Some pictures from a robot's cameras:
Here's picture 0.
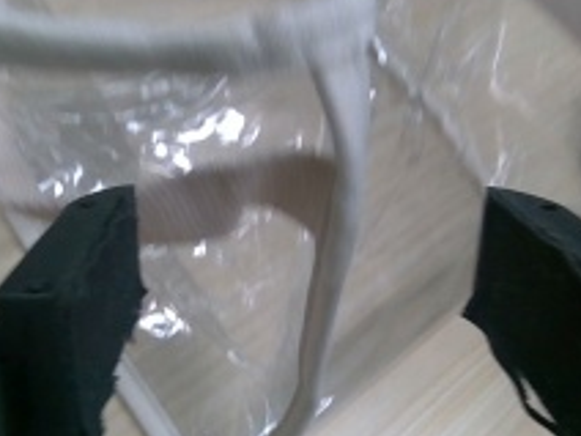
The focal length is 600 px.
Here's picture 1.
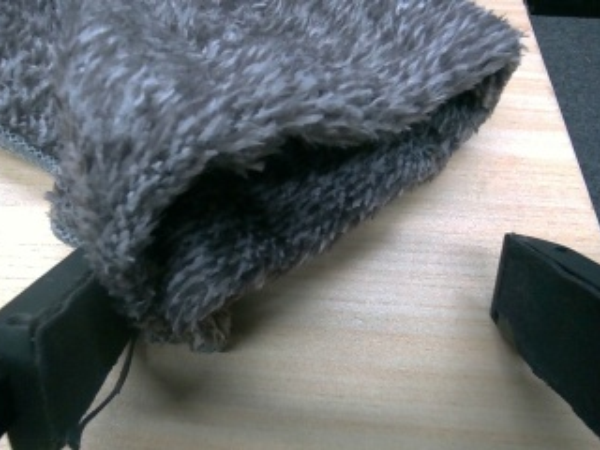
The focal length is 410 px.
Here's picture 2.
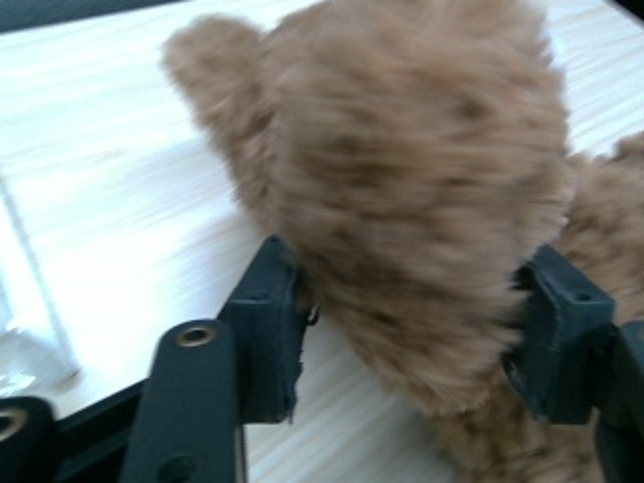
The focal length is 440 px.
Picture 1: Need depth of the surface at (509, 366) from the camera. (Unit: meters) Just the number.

0.094

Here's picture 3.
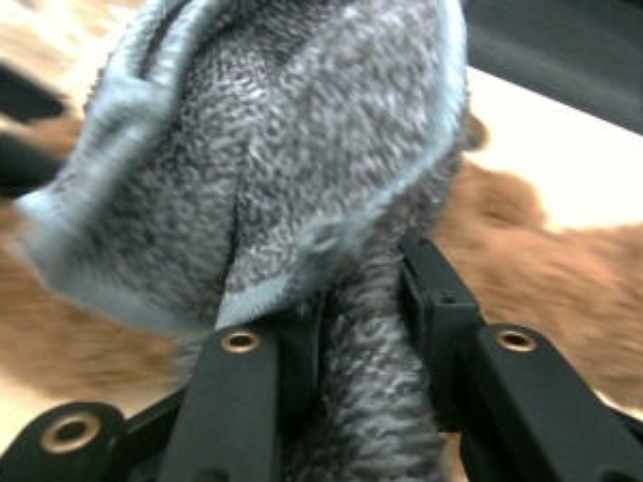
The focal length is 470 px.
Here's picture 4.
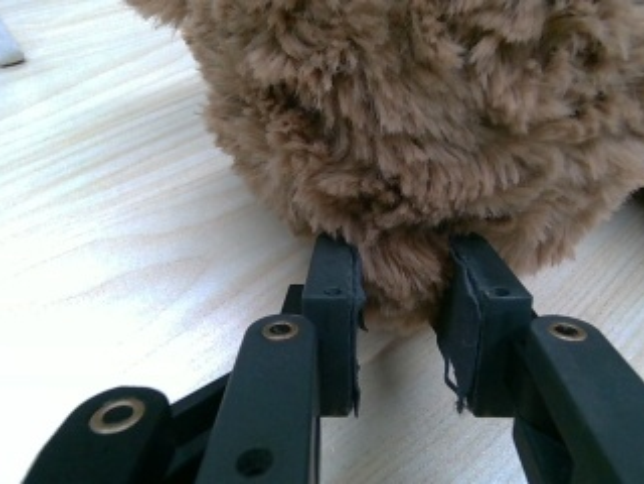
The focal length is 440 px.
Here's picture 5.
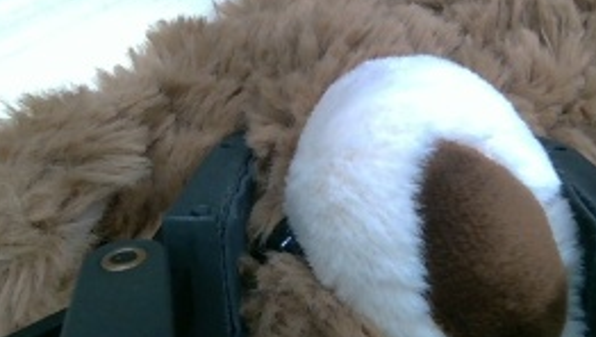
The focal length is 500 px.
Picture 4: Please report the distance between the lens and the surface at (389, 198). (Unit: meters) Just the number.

0.086

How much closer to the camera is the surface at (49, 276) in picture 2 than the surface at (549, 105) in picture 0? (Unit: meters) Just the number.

0.215

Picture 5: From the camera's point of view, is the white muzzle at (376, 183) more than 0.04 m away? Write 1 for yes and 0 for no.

1

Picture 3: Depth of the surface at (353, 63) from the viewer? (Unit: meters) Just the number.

0.088

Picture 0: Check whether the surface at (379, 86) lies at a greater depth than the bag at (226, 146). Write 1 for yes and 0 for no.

1

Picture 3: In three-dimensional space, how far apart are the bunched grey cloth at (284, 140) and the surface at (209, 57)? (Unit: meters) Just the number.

0.024

